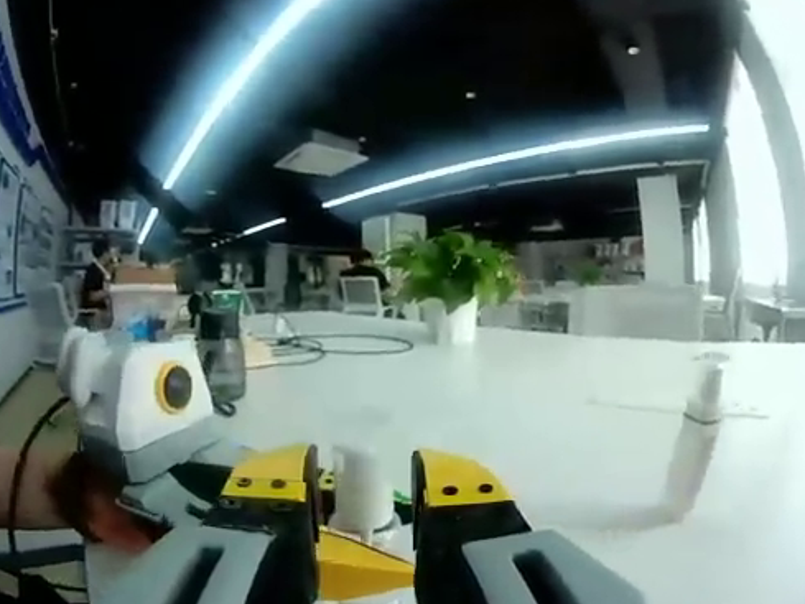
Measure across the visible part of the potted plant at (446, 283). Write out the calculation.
Real span ≈ 26.3 cm
Opposite edges: (419, 305), (496, 245)
Span in the image = sqrt((496 - 419)^2 + (305 - 245)^2) = 98 px
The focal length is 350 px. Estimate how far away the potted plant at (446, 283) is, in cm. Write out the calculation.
Distance from the camera = focal length * real span / span in the image = 350 * 26.3 / 98 = 93.9 cm
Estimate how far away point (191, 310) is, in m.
1.077
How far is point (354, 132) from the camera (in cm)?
366.8
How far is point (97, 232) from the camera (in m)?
4.161
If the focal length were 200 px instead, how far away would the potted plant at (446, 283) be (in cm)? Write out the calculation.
Distance from the camera = focal length * real span / span in the image = 200 * 26.3 / 98 = 53.7 cm
